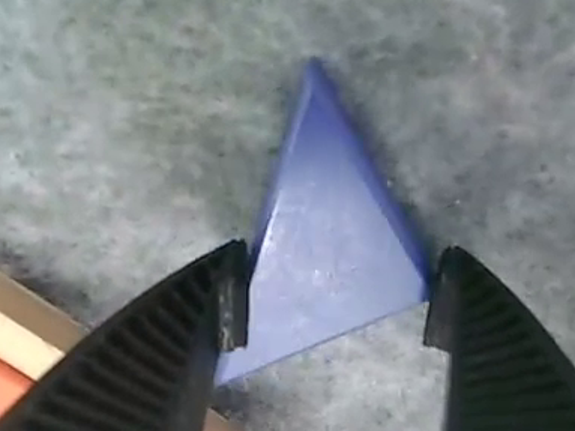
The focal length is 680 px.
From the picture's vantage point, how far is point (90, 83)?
11.4 cm

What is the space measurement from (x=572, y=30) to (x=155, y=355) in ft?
0.260

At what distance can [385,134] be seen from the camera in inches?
4.50

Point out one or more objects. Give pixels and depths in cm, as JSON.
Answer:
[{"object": "violet-blue triangle", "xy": [329, 233], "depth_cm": 11.6}]

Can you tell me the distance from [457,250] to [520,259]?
12mm

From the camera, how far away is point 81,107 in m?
0.116

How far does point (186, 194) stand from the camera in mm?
123

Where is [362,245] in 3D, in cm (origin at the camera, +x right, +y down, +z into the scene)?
(1.3, 0.5, 11.7)

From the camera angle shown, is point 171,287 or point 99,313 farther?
point 99,313

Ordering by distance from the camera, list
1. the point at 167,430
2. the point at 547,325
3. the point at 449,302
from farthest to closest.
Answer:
the point at 547,325 → the point at 449,302 → the point at 167,430

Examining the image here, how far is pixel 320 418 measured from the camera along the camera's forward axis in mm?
149

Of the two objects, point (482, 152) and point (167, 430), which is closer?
point (167, 430)

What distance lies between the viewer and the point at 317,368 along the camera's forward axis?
0.467 feet

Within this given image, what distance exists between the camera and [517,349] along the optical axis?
0.100 metres

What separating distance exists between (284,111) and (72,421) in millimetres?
57

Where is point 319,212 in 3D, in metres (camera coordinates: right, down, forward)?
(0.005, -0.001, 0.114)

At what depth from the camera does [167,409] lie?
0.092 metres

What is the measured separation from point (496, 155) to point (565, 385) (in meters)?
0.039
